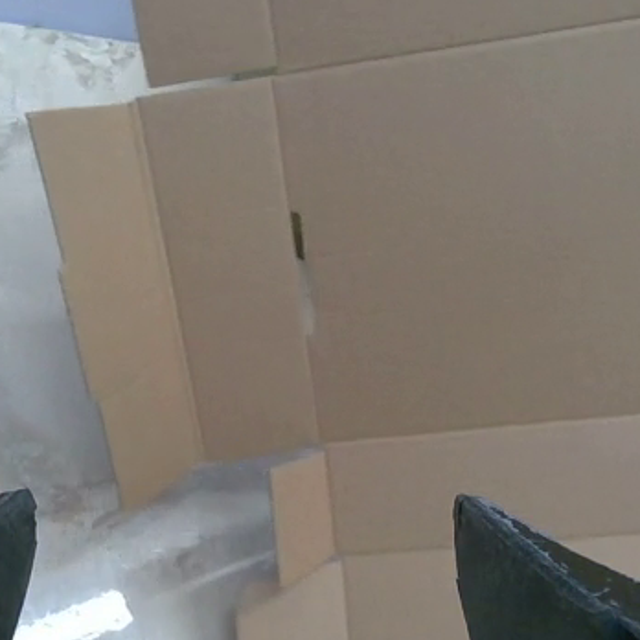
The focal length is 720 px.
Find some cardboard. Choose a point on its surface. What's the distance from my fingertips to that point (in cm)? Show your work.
Where the fingertips would meet: pixel (240, 507), depth ≈ 14.8 cm
Cardboard: pixel (593, 221), depth ≈ 31.2 cm
Forward = object depth − fingertip depth = 31.2 − 14.8 = 16.4 cm
Right of the fingertips ≈ 14.5 cm
Down from the fingertips ≈ -9.7 cm
Straight-line distance = √(forward² + right² + down²) = √(16.4² + 14.5² + (-9.7)²) = 23.9 cm
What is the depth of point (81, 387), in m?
0.410
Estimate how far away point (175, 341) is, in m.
0.343
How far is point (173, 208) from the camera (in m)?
0.325
